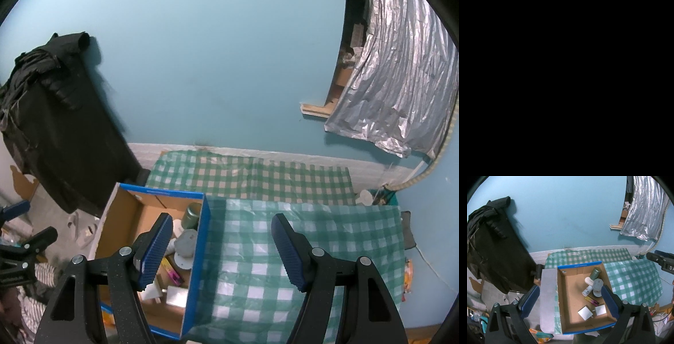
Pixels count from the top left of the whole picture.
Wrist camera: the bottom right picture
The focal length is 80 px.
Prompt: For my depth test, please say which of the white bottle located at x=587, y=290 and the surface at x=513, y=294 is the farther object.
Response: surface at x=513, y=294

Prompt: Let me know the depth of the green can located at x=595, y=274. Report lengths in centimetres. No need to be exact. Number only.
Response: 39

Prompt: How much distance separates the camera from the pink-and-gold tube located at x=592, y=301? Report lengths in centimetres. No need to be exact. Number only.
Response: 36

